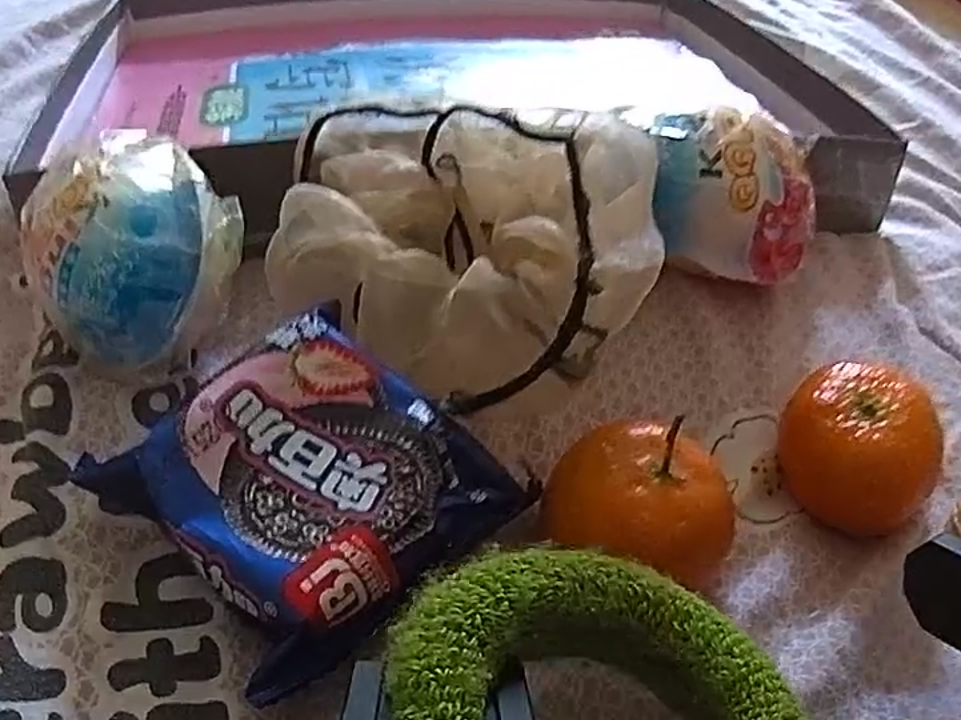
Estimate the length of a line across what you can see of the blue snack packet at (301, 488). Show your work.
True span: about 5.3 cm
Edge pixels: (200, 569), (419, 395)
Span in pixels = sqrt((419 - 200)^2 + (569 - 395)^2) = 280 px
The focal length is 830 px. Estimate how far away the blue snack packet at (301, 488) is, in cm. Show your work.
Distance from the camera = focal length * true span / span in pixels = 830 * 5.3 / 280 = 15.7 cm
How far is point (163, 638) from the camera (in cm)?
14.9
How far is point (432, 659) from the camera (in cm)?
10.8
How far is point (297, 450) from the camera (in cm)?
15.3
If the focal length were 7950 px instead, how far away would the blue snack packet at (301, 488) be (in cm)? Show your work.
Distance from the camera = focal length * true span / span in pixels = 7950 * 5.3 / 280 = 150.5 cm
